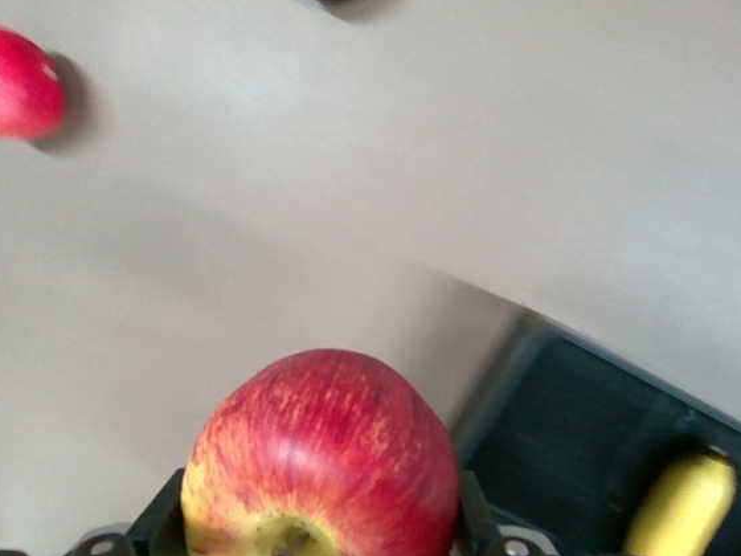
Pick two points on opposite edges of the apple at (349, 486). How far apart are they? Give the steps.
True size ≈ 6.9 cm
Edge pixels: (183, 486), (457, 486)
Apparent size = 457 − 183 = 274 px
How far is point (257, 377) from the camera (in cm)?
13.4
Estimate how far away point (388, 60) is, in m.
0.371
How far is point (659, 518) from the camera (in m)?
0.376
